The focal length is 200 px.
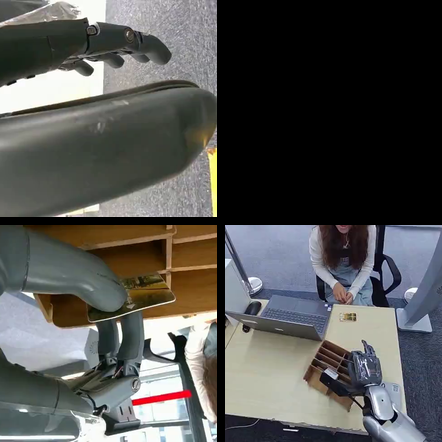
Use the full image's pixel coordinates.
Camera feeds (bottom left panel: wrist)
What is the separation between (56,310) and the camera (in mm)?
160

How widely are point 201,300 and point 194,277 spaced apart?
0.076ft

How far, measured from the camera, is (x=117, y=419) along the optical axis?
1.04m

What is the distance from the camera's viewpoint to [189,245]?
14.3cm

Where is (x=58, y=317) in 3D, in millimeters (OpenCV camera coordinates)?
(-39, -12, 156)

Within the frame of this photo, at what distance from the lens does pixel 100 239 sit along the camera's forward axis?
124 mm

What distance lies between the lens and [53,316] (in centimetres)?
15.8

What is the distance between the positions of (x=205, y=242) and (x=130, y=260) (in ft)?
0.19

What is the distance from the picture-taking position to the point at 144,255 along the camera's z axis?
0.488 feet

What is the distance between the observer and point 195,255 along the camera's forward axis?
0.455ft

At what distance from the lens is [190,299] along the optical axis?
15.5 cm

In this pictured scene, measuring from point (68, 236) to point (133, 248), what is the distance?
5.3cm

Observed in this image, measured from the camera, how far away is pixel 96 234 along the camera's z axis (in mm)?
126

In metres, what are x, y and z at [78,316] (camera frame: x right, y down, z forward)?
(-0.023, -0.013, 0.154)

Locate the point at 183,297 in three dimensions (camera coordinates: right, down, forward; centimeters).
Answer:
(6.1, -2.9, 15.6)
